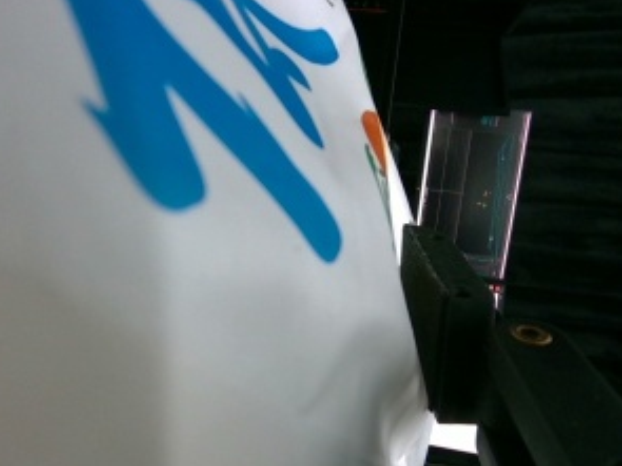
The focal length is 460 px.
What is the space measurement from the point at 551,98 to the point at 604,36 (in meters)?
0.349

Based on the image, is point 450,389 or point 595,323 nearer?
point 450,389

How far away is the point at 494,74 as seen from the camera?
187.0 cm

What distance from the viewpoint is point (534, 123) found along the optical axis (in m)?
2.122

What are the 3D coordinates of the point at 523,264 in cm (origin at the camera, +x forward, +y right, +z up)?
(220.9, 104.1, -15.5)

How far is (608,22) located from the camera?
204.2cm

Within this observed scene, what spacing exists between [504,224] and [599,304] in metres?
0.695

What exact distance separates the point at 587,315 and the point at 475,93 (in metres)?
1.238

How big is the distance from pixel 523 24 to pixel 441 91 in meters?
0.599

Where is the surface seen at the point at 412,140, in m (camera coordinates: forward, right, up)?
(2.022, 0.449, 0.411)

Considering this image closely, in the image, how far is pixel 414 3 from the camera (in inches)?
74.62

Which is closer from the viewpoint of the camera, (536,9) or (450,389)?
(450,389)

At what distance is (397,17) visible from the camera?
1.499m

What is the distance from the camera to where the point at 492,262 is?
80.69 inches

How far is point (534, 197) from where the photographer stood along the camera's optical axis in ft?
7.097

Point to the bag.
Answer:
(138, 243)

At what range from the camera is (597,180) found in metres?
2.126
